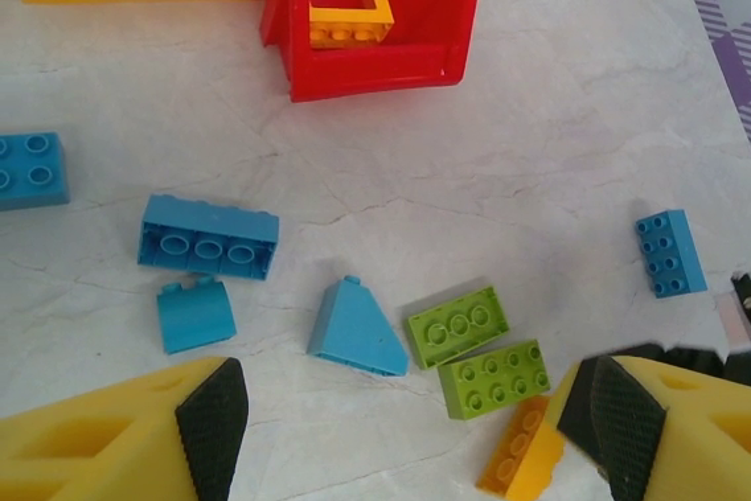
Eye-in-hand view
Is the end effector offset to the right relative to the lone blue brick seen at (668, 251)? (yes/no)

No

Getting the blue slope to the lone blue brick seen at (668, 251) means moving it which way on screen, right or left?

Right

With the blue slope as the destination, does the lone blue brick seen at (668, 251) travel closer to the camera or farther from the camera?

Closer

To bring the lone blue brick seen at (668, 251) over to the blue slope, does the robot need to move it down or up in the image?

Down

